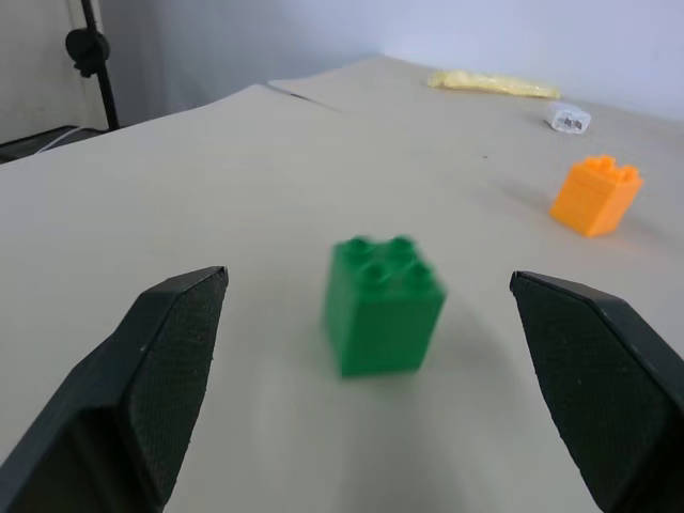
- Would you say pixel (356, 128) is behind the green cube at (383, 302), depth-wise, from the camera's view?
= Yes
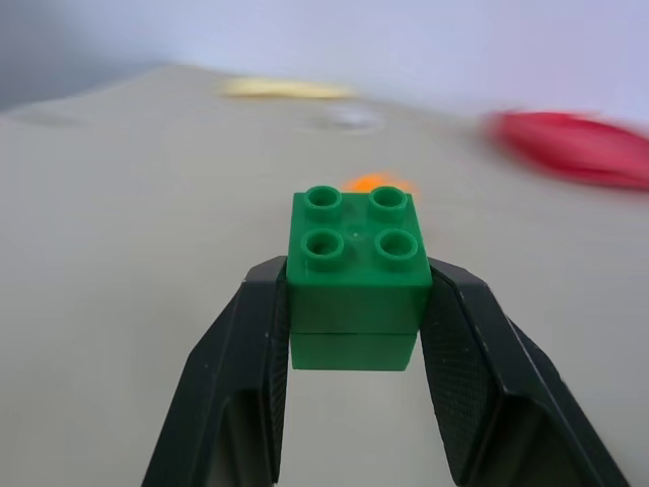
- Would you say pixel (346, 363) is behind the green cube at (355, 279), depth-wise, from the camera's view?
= Yes
